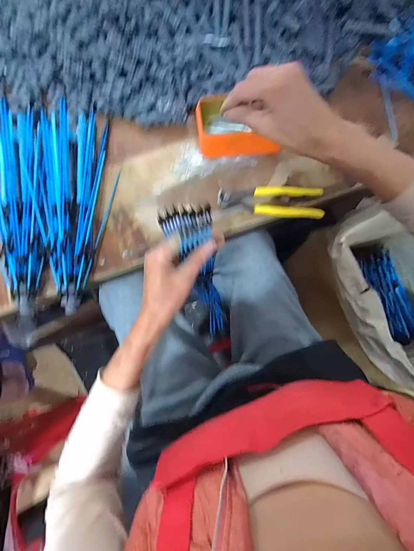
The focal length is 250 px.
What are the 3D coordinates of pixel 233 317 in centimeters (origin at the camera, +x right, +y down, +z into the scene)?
(5.1, 8.2, 48.4)

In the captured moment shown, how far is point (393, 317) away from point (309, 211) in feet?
1.784

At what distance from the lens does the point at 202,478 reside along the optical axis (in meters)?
0.228

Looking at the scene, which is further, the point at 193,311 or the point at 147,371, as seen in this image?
the point at 193,311

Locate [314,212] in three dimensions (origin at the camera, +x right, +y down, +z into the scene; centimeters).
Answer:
(17.0, -10.0, 39.4)

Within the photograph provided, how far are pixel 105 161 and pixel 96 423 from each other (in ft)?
1.272

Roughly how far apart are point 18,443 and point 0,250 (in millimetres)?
955

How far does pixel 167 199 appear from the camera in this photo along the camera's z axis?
0.407 meters

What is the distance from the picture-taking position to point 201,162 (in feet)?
1.376

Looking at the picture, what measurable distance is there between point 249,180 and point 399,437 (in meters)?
0.370

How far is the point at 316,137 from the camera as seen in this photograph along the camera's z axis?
0.898ft

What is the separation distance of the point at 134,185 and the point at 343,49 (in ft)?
1.455

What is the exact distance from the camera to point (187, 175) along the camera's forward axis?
1.366ft

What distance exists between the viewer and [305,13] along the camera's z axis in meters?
0.389

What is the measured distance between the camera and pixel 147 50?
396mm

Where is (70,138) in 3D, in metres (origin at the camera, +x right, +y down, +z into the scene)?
(-0.208, -0.208, 0.378)

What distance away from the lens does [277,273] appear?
17.81 inches

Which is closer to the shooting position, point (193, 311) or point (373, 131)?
point (373, 131)

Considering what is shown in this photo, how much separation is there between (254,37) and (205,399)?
0.617 metres

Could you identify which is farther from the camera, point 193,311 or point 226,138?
point 193,311

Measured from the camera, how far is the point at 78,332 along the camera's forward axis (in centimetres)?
105.8
